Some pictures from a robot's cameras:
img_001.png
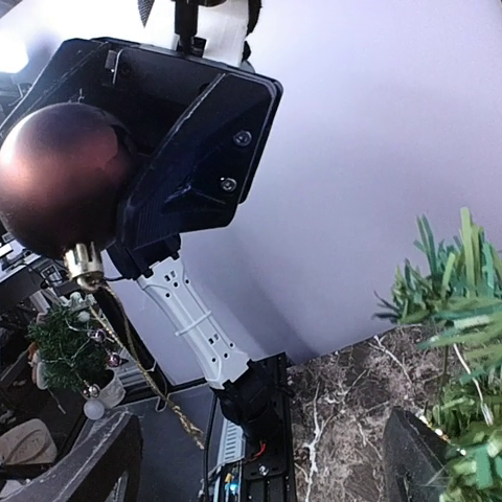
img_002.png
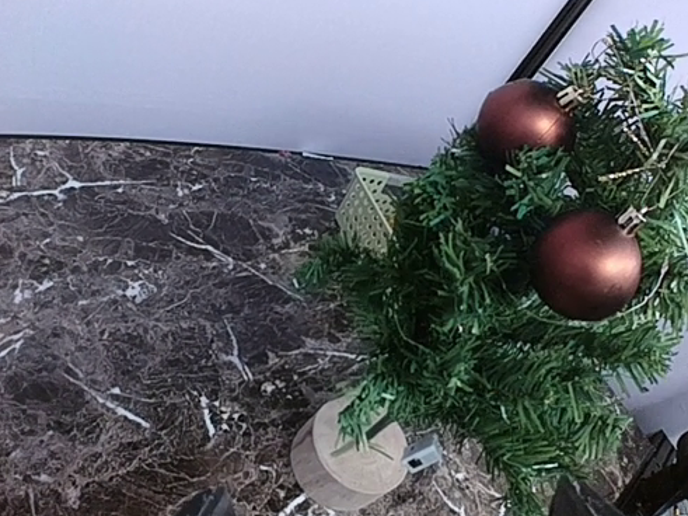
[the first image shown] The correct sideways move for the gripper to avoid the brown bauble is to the right.
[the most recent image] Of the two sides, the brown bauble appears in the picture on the right.
